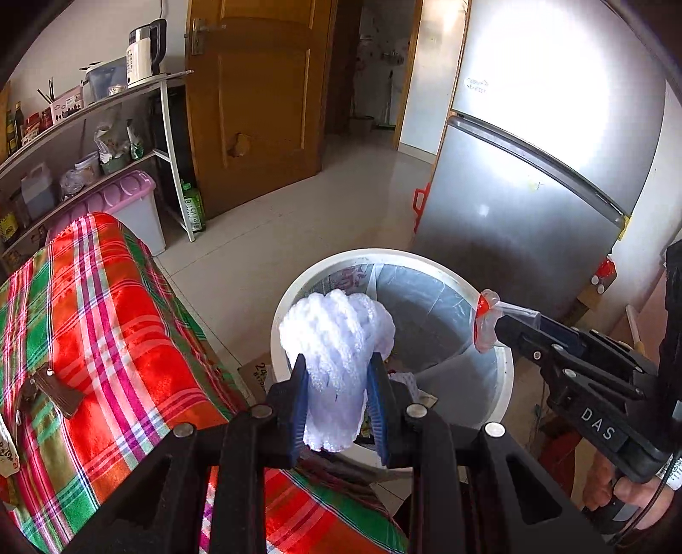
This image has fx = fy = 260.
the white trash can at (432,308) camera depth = 326 millimetres
